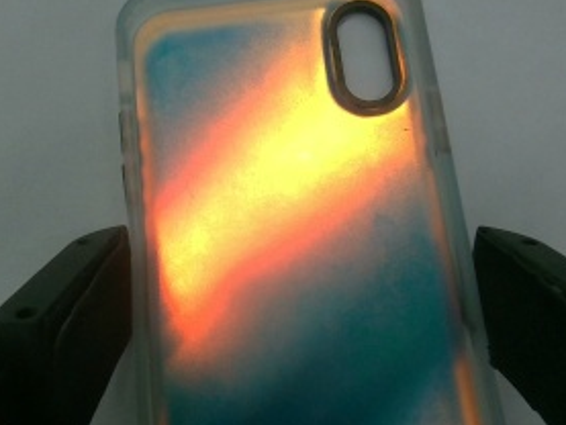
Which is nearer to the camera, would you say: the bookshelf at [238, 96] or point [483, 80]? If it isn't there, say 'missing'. missing
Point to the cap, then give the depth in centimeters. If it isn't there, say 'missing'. missing
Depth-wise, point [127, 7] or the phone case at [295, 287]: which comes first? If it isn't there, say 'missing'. the phone case at [295, 287]
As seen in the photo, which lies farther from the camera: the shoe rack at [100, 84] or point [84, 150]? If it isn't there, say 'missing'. missing
